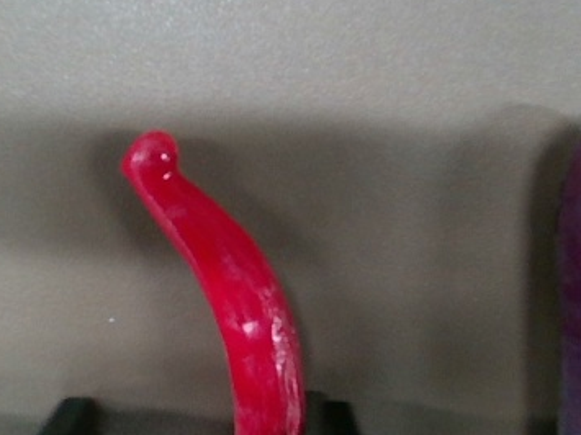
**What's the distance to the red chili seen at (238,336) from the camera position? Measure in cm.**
12.8

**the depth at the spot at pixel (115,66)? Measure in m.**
0.125

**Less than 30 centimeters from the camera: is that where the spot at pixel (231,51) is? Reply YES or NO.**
YES.

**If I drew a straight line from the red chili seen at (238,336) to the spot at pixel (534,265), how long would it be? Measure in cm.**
7.2

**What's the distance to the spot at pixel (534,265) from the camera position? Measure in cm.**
15.1

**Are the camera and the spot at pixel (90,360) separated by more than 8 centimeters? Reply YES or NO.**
YES.

